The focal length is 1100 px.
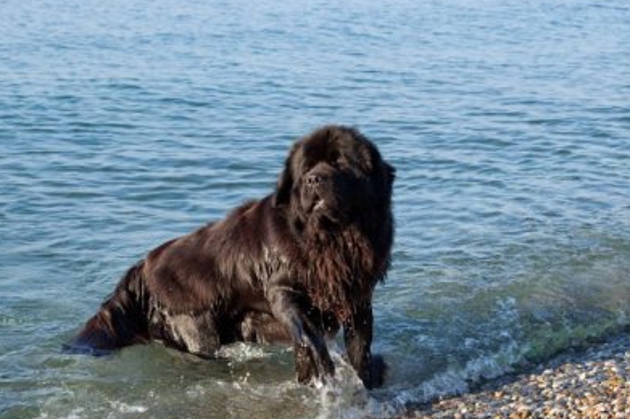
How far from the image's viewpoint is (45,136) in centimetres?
1675

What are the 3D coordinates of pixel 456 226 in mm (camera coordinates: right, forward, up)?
(1558, 12096, -187)

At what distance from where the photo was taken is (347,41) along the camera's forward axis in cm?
2829

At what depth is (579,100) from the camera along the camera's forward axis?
66.2 ft

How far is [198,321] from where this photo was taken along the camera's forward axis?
844 cm

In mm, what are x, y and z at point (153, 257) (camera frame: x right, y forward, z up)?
(-1289, 8768, -380)

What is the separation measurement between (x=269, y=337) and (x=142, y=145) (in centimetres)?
850

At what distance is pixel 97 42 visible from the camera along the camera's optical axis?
27200 millimetres

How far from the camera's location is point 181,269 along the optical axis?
844 centimetres

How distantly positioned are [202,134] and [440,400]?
10.3m

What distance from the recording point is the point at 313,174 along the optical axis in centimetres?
707

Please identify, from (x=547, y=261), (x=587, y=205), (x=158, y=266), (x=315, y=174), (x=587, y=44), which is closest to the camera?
(x=315, y=174)

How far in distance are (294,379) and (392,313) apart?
1.67m

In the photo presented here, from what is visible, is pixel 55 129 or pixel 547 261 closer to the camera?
pixel 547 261

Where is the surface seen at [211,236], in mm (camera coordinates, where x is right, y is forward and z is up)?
(-789, 8396, -203)

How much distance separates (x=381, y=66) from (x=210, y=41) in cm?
555

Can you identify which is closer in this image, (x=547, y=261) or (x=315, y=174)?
(x=315, y=174)

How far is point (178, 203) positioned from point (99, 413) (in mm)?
6010

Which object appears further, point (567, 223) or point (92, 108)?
point (92, 108)

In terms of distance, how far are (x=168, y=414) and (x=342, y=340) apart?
69.3 inches

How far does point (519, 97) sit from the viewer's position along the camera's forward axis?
67.4 feet

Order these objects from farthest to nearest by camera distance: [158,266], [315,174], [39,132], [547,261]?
1. [39,132]
2. [547,261]
3. [158,266]
4. [315,174]

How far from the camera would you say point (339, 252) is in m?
7.47
